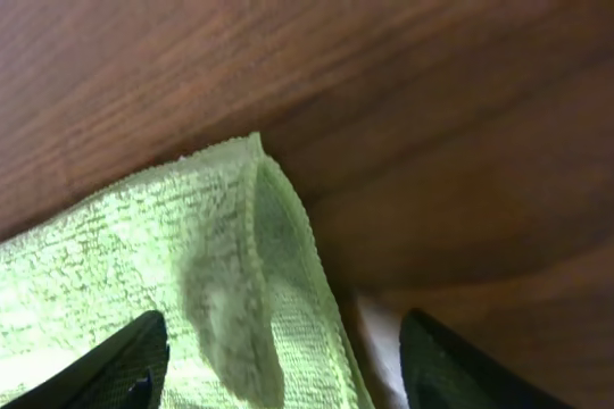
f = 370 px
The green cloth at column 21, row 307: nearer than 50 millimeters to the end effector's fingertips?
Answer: No
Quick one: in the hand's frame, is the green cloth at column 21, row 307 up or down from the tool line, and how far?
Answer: 21 millimeters down
